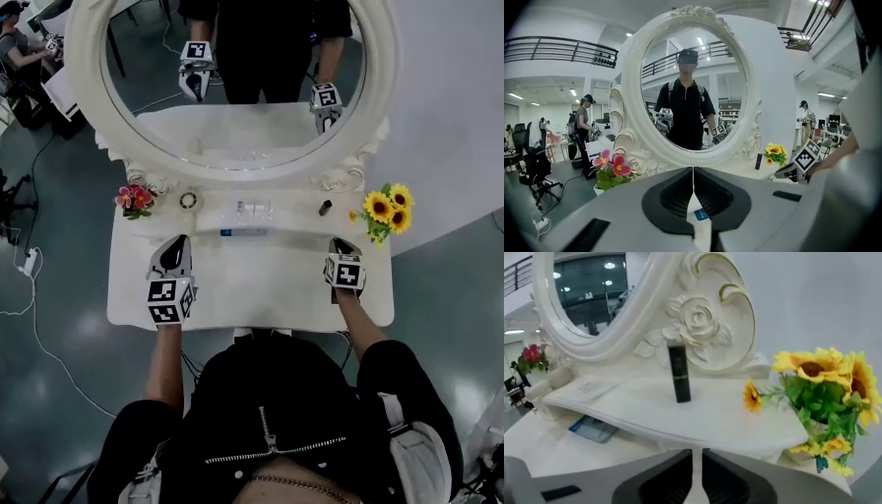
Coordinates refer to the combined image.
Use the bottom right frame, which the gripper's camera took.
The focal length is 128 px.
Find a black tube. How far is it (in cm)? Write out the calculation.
Pixel: (679, 371)
Opposite edges: (675, 341), (684, 402)
Apparent size = √((684 - 675)² + (402 - 341)²) = 62 px
True size ≈ 7.6 cm
Distance = focal length × true size / apparent size = 128 × 7.6 / 62 = 15.7 cm
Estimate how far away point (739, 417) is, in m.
0.135
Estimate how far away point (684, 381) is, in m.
0.154
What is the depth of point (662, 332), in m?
0.202
